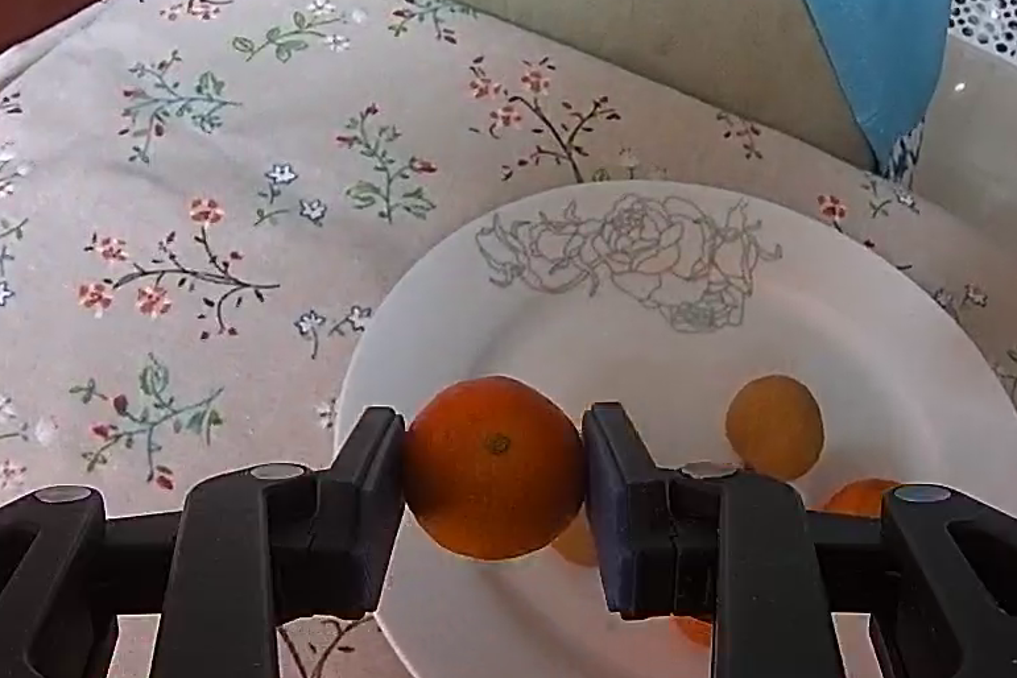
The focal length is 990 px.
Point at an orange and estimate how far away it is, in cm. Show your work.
Location: (495, 470)
Edge pixels: (494, 376), (494, 561)
Apparent size = 561 - 376 = 185 px
True size: about 2.7 cm
Distance from the camera = focal length * true size / apparent size = 990 * 2.7 / 185 = 14.4 cm
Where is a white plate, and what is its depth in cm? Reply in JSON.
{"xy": [884, 338], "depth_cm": 29.7}
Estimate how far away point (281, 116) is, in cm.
34.1
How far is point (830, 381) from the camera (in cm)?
28.9
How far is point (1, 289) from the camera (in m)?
0.27
